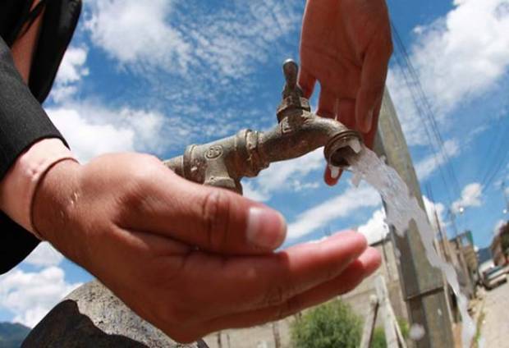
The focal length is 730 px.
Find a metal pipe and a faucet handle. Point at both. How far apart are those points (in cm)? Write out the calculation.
Metal pipe: at (266, 144), depth ≈ 68.0 cm
Faucet handle: at (291, 92), depth ≈ 70.4 cm
Gap in the image plane ≈ 5.8 cm
Depth gap = 70.4 - 68.0 = 2.4 cm
Straight-line distance = √(gap in the image plane² + depth gap²) = √(5.8² + 2.4²) = 6.3 cm
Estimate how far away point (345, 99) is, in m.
0.852
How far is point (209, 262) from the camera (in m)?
0.351
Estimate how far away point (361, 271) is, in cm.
39.0
